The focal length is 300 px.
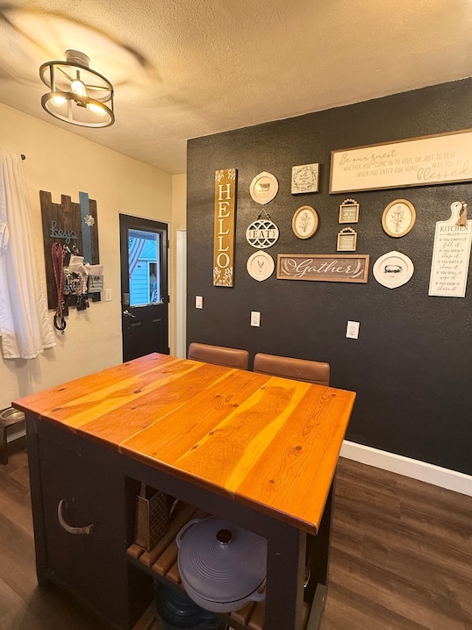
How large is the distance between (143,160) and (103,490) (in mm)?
3449

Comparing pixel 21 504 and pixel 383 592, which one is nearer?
pixel 383 592

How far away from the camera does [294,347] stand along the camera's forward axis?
253 cm

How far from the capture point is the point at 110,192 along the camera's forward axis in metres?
3.20

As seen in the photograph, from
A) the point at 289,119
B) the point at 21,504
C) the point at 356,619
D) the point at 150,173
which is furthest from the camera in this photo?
the point at 150,173

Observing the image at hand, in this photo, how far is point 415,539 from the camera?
5.59 ft

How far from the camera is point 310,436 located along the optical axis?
104 centimetres

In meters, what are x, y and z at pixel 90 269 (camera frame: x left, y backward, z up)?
(1.48, -3.06, 0.46)

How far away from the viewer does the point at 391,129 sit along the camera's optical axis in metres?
2.03

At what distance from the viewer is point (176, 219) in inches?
160

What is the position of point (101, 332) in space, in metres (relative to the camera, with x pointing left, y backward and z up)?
(1.47, -3.28, -0.18)

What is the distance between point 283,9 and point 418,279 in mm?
1721

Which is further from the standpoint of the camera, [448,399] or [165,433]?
[448,399]

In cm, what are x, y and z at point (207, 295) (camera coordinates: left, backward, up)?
(28, -290, 19)

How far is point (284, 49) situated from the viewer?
163 cm

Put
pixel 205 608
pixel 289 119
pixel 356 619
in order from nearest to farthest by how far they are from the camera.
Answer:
pixel 205 608 < pixel 356 619 < pixel 289 119

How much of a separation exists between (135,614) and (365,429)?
1856 millimetres

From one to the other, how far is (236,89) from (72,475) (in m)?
2.39

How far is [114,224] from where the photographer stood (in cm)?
327

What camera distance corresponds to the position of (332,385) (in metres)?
2.45

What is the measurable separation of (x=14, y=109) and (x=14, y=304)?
1542 mm

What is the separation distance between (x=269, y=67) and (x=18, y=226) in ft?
7.00

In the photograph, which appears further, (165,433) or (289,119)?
(289,119)
